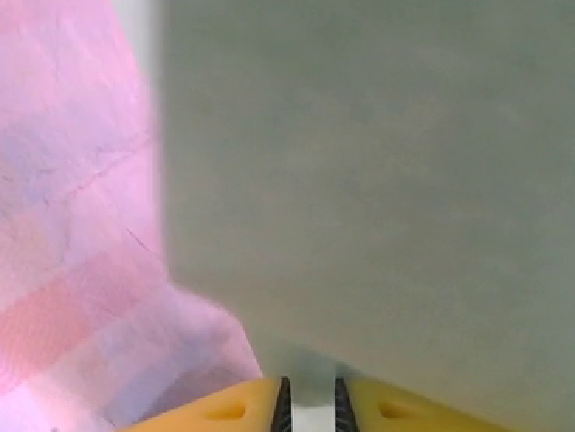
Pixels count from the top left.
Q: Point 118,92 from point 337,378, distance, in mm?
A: 56 mm
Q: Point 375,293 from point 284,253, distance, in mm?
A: 15 mm
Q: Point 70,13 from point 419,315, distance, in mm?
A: 71 mm
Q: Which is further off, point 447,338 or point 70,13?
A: point 70,13
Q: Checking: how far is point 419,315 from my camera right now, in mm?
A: 71 mm
